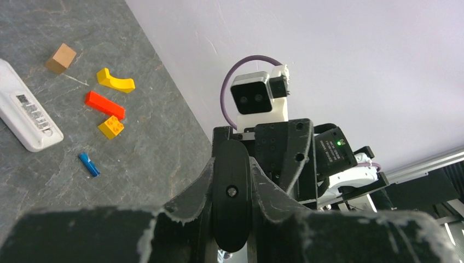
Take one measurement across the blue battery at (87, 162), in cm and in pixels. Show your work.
Real span ≈ 4.3 cm
Opposite edges: (81, 153), (97, 175)
Span in pixels = √((97 − 81)² + (175 − 153)²) = 27 px
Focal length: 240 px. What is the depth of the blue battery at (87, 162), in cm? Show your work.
Depth = focal length × real span ÷ span in pixels = 240 × 4.3 ÷ 27 = 38.2 cm
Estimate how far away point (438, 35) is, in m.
0.650
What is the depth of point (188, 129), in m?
0.731
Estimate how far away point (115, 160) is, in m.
0.433
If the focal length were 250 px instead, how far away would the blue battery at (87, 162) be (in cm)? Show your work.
Depth = focal length × real span ÷ span in pixels = 250 × 4.3 ÷ 27 = 39.8 cm
